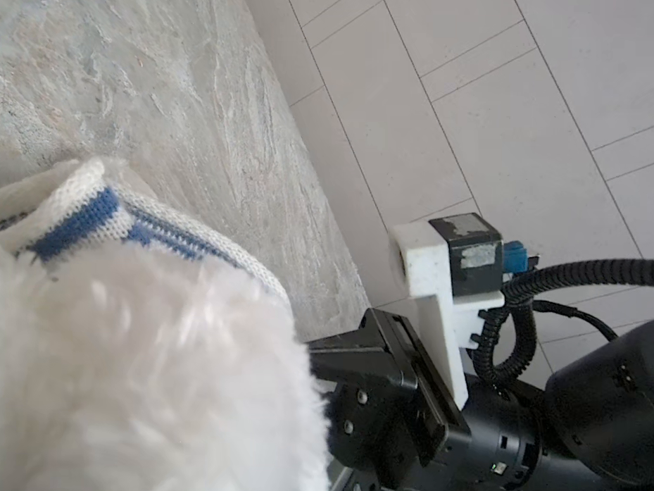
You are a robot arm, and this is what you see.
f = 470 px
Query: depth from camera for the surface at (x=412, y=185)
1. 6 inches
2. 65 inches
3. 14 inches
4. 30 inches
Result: 4.
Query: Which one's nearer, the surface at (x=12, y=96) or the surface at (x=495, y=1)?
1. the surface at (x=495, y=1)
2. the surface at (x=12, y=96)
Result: 2.
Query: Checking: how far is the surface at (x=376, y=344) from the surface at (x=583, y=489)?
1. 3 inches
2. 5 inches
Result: 2.
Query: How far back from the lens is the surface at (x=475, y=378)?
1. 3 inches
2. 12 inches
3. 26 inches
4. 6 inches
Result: 2.
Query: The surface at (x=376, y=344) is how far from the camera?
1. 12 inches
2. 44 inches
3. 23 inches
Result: 1.
